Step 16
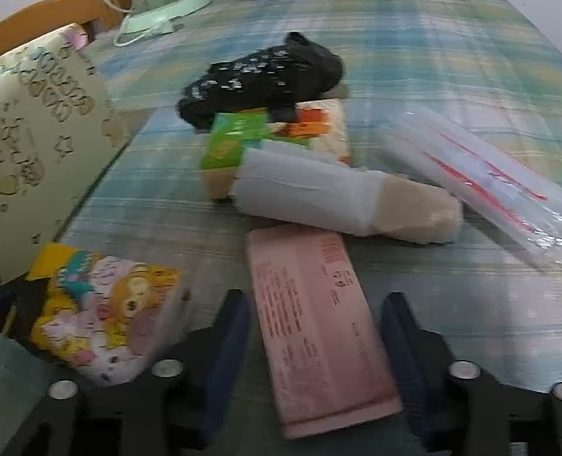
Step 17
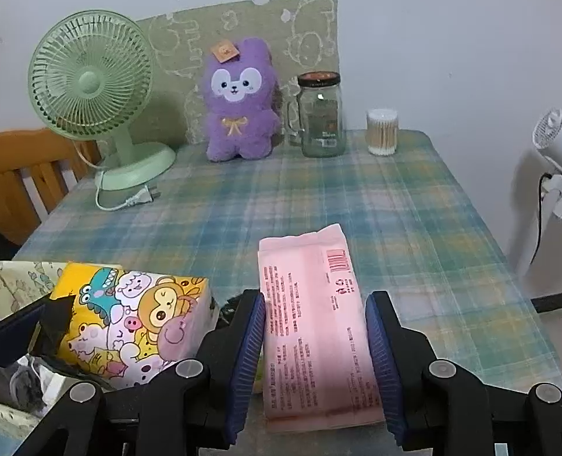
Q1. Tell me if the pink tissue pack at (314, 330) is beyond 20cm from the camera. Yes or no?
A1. no

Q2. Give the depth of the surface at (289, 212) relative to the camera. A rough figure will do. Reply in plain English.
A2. It's roughly 48cm from the lens.

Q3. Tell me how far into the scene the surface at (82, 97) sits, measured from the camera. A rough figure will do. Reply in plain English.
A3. Approximately 46cm.

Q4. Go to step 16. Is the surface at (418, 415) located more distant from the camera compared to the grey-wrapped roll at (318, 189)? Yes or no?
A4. no

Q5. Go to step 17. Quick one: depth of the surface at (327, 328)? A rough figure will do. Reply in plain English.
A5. 12cm or so.

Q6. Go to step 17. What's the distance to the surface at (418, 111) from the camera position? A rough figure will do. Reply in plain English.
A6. It's about 66cm away.

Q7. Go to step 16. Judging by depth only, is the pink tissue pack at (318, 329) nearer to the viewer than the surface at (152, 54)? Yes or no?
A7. yes

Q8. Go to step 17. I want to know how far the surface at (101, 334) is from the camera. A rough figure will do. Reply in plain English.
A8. The depth is 12cm.

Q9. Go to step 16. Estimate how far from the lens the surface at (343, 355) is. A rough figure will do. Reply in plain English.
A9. Roughly 11cm.

